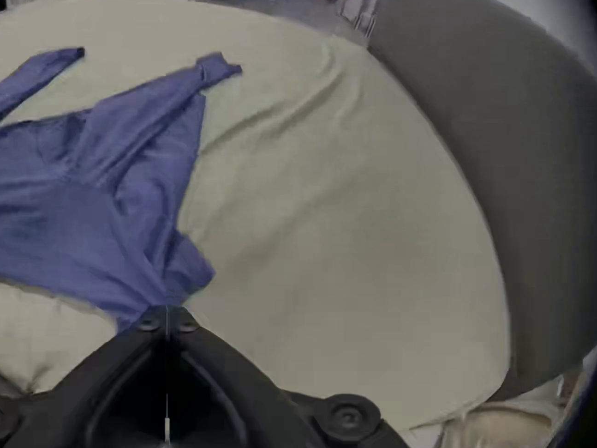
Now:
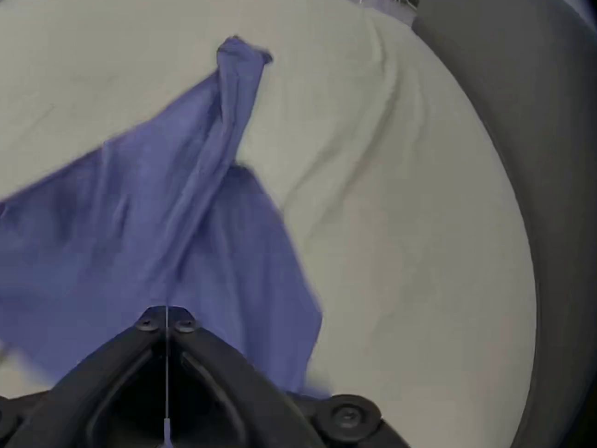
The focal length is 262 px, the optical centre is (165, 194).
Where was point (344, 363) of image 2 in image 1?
[313, 191]
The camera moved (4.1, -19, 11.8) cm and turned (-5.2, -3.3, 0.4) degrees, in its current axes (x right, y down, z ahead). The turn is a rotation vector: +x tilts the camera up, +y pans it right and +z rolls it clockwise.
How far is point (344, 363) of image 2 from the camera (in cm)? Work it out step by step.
Same point in image 1: (313, 191)
Lens distortion: too large to triangulate
Estimated depth ≈ 17.4 cm
